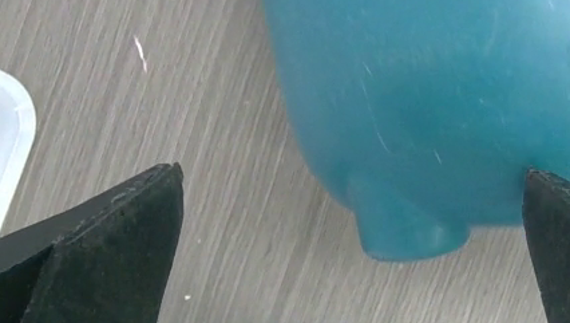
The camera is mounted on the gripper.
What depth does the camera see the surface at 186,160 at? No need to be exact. About 0.38 m.
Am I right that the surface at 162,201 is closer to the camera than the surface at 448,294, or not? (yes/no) Yes.
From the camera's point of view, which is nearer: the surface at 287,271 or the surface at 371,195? The surface at 371,195.
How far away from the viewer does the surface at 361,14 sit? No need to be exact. About 0.16 m.
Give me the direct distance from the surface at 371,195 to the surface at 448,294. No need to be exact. About 0.19 m.
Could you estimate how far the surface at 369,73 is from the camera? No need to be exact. About 0.16 m.
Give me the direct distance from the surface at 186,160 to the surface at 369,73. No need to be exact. About 0.24 m.
